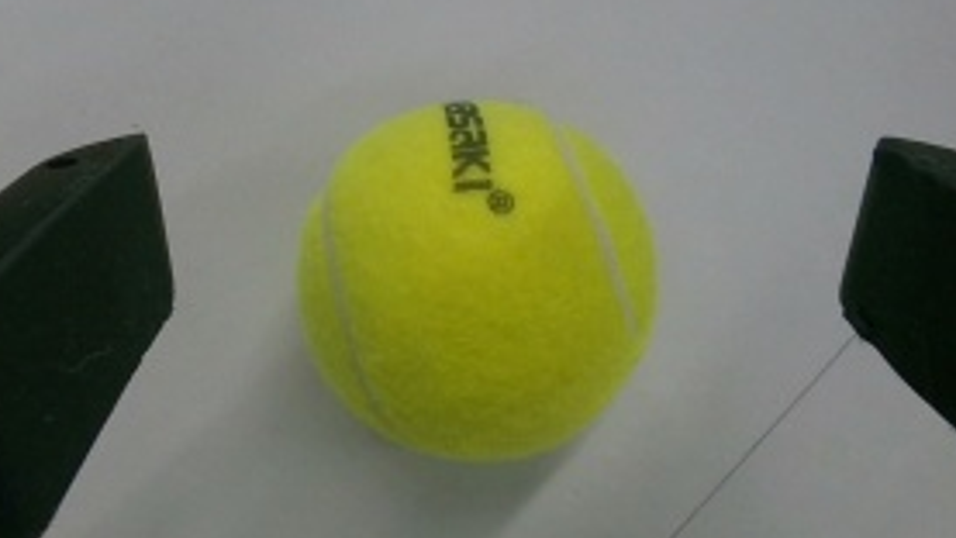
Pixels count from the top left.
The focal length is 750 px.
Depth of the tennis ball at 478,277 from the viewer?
Its depth is about 10.9 cm.
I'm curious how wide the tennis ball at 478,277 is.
5.9 cm or so.
